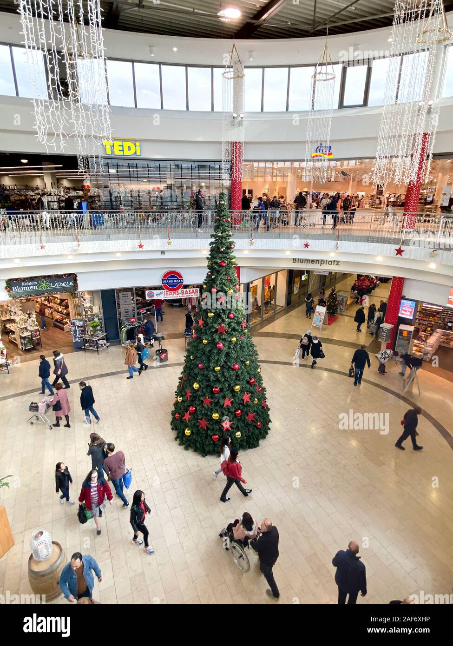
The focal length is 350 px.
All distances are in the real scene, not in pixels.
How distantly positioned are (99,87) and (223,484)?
9.70 metres

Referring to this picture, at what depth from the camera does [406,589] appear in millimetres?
5633

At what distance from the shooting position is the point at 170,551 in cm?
621

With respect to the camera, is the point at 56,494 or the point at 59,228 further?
the point at 59,228

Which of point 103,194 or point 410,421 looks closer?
point 410,421

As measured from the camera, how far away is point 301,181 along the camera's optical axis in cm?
2152

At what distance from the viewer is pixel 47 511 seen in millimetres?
6980

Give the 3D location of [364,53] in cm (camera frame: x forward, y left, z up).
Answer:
(1495, -594, 1161)

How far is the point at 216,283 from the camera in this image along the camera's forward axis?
7.85m

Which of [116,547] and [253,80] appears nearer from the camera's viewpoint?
[116,547]

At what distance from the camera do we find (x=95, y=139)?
1489 centimetres

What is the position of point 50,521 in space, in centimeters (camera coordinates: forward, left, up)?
(675, 341, -386)

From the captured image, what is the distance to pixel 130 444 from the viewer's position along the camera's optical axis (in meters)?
8.88

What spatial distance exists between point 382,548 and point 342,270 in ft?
33.8

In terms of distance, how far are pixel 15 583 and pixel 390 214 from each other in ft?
45.9

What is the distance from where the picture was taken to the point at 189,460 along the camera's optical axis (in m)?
8.38

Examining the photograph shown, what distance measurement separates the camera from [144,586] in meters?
5.64

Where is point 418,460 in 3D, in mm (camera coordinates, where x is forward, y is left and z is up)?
(8469, -4688, -3357)

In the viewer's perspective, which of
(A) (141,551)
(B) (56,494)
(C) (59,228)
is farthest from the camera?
(C) (59,228)

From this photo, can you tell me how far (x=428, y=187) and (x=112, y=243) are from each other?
642 inches

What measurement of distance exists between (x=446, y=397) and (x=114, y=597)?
10775 millimetres

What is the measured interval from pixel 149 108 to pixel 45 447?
50.0 feet

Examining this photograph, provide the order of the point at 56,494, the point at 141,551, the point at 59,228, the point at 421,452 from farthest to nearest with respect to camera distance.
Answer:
the point at 59,228 → the point at 421,452 → the point at 56,494 → the point at 141,551
